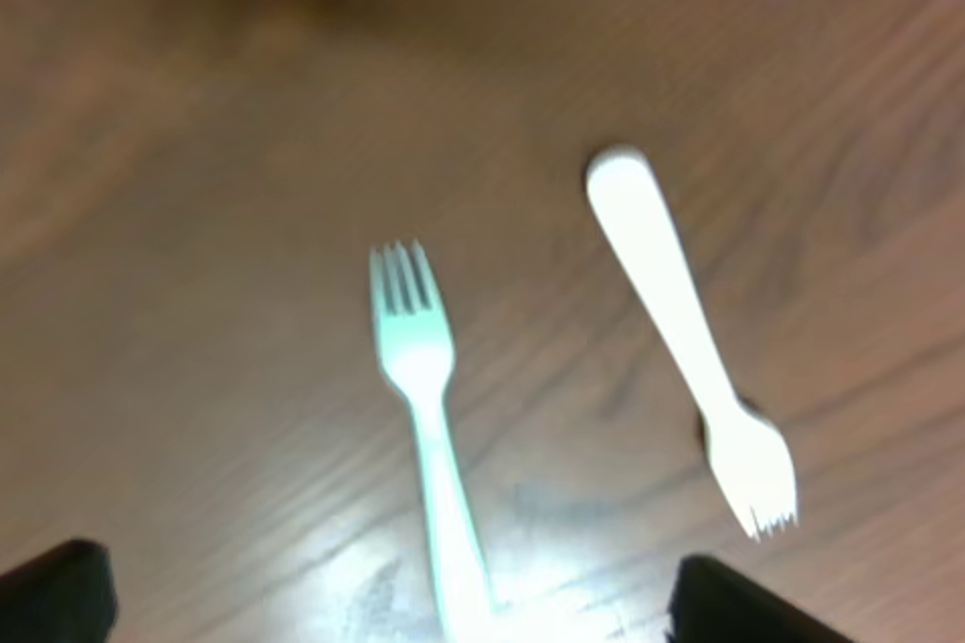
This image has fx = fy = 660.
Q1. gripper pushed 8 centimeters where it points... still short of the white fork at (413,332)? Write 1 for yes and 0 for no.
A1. 1

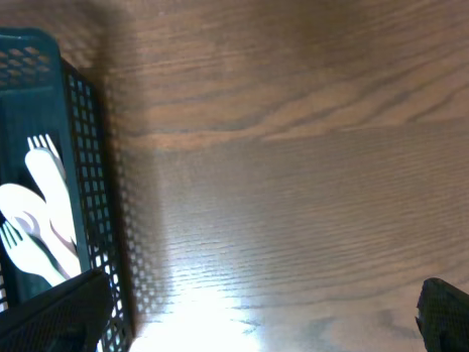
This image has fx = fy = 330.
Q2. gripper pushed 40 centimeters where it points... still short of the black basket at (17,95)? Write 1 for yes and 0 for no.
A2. 0

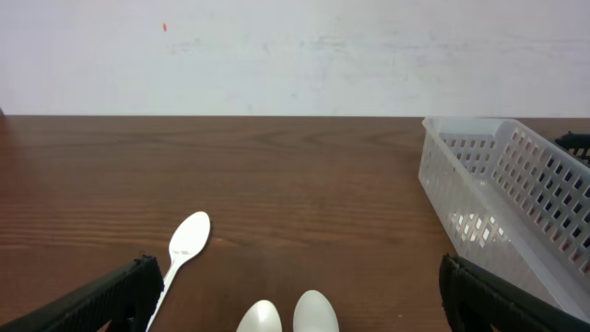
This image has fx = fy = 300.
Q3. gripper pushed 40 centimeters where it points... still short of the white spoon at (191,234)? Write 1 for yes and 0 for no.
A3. 0

